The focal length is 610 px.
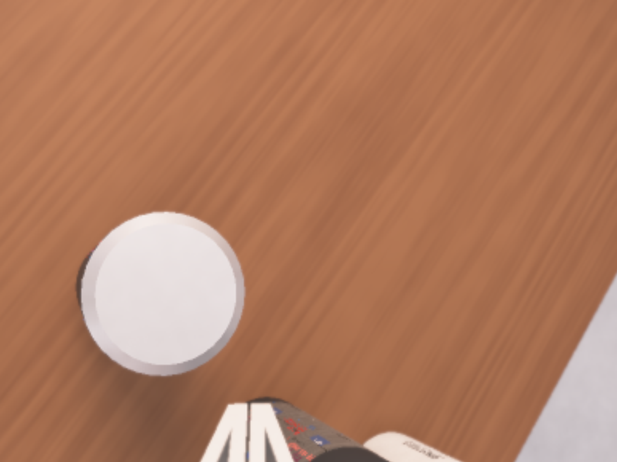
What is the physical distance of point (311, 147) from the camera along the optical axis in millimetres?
361

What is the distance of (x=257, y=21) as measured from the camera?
0.35 meters

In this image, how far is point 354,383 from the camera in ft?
1.19

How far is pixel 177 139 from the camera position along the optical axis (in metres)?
0.33

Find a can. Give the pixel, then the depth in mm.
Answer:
(161,293), 192 mm

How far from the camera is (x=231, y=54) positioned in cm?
34.7

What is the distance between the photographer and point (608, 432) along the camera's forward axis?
4.526ft

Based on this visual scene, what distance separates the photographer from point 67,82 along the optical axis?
312mm

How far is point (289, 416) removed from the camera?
11.62 inches
